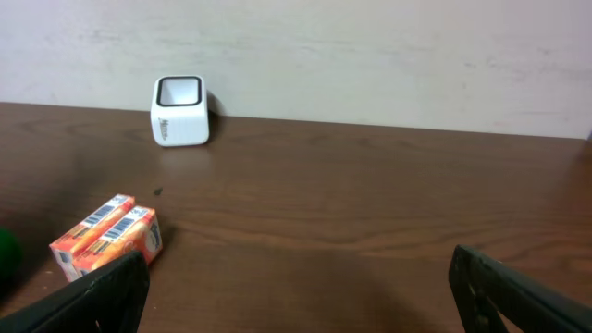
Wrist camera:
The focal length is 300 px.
The TCP must translate sideways to align with the scanner, by 18 cm left.
To bring the tool in line with the packets, nudge it left.
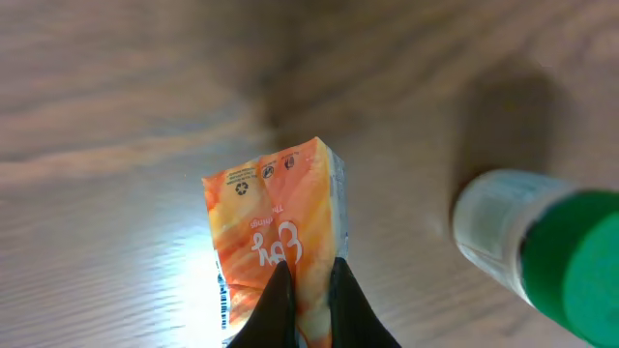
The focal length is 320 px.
The TCP must translate sideways to align with the green-capped bottle @ (542, 252), by 11 cm right.
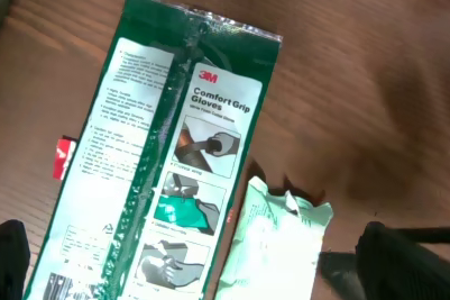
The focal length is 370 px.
The TCP must translate sideways to align with the pouch @ (272, 252), by 7 cm right.
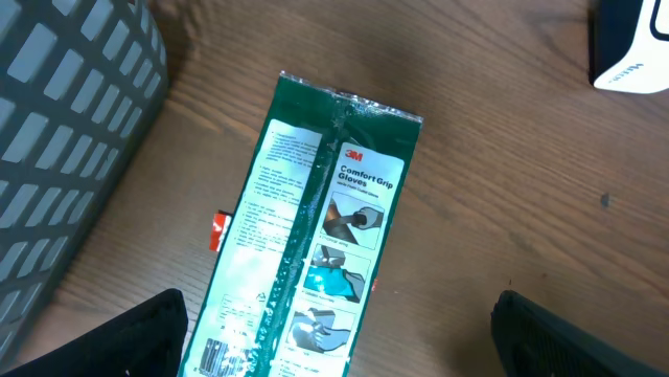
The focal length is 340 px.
The TCP must translate sideways to align with the package @ (313, 230), by 2 cm left.
